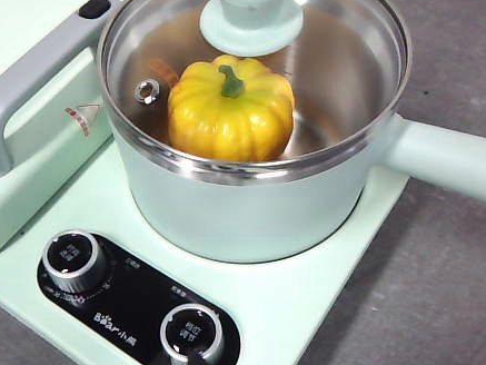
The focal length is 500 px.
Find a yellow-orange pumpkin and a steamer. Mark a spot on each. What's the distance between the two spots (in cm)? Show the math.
Yellow-orange pumpkin: at (231, 109), depth ≈ 29.1 cm
Steamer: at (257, 210), depth ≈ 25.0 cm
Offset in the image plane ≈ 6.3 cm
Depth offset = 29.1 − 25.0 = 4.1 cm
Total distance = √(offset in the image plane² + depth offset²) = √(6.3² + 4.1²) = 7.5 cm
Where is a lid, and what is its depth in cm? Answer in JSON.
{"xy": [251, 17], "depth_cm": 23.4}
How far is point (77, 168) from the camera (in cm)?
33.8
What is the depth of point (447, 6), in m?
0.48
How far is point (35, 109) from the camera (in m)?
0.31
